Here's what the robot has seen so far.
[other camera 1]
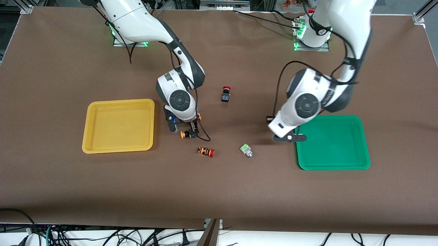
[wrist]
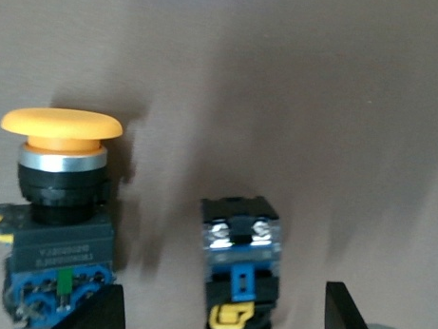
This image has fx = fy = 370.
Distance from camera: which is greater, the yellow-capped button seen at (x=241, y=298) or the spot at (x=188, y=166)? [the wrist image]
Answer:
the spot at (x=188, y=166)
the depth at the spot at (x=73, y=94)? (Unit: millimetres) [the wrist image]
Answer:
approx. 157 mm
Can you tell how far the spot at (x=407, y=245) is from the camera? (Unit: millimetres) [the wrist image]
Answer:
approx. 177 mm
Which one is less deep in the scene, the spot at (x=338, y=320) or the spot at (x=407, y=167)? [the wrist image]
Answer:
the spot at (x=338, y=320)
